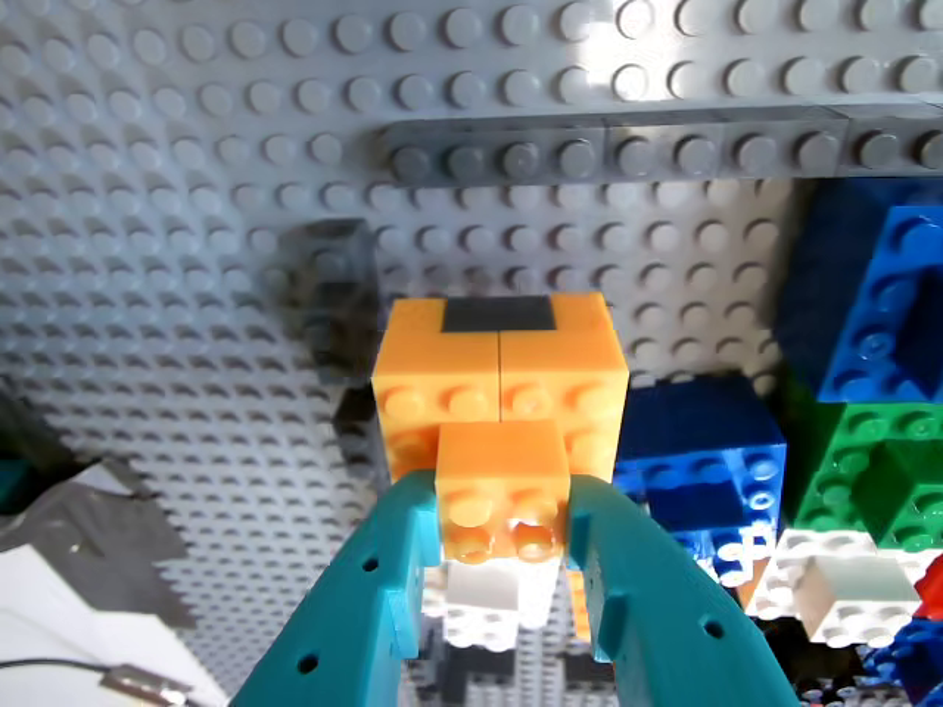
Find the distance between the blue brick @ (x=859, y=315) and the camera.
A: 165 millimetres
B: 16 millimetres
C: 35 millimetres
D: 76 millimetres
D
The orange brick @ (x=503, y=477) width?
17 millimetres
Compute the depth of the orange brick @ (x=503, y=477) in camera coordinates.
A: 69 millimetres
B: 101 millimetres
A
